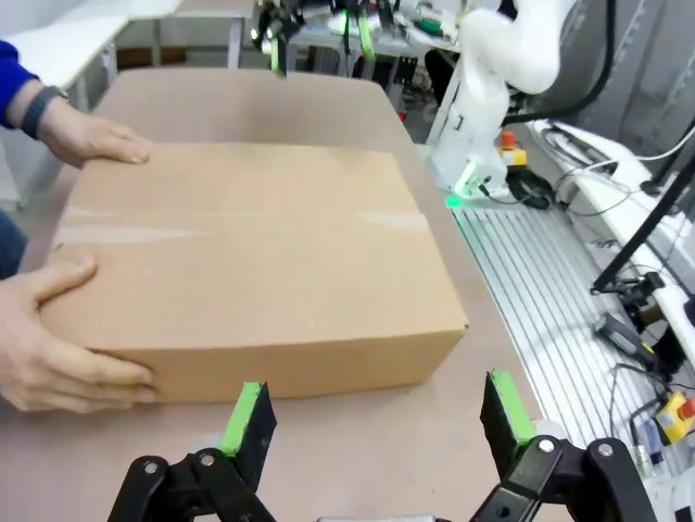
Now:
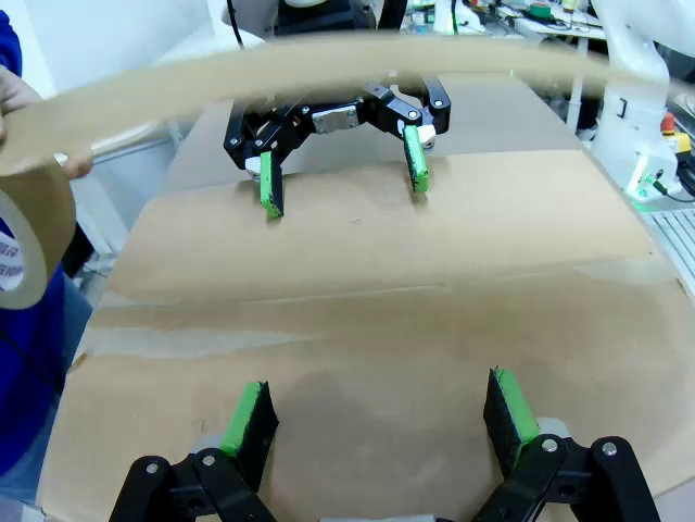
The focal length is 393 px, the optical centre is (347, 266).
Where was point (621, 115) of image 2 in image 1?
[457, 129]
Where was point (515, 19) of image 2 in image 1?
[405, 28]
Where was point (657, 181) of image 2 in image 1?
[483, 184]
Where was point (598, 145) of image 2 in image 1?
[436, 150]
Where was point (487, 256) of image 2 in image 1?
[303, 205]
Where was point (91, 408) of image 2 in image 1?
[63, 274]
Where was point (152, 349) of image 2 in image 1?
[104, 240]
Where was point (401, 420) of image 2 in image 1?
[245, 278]
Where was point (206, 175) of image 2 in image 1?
hidden
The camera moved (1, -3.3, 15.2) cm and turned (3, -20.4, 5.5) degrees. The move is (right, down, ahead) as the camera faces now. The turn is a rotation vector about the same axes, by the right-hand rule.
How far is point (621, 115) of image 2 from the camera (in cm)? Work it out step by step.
Same point in image 1: (457, 129)
Lens distortion: too large to triangulate
Estimated depth ≈ 49.1 cm
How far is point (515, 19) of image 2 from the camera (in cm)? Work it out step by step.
Same point in image 1: (405, 28)
Lens distortion: too large to triangulate
Estimated depth ≈ 133.9 cm
